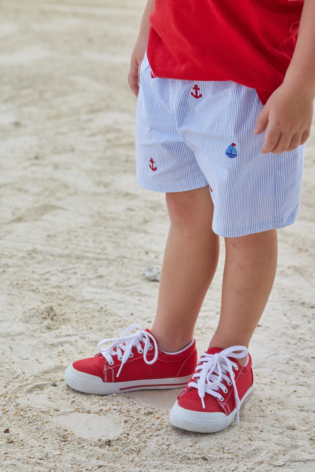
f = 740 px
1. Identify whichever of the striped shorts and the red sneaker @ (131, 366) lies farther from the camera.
red sneaker
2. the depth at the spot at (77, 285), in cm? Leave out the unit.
119.0
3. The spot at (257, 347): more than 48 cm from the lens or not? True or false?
True
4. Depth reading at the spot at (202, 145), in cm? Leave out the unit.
83.7
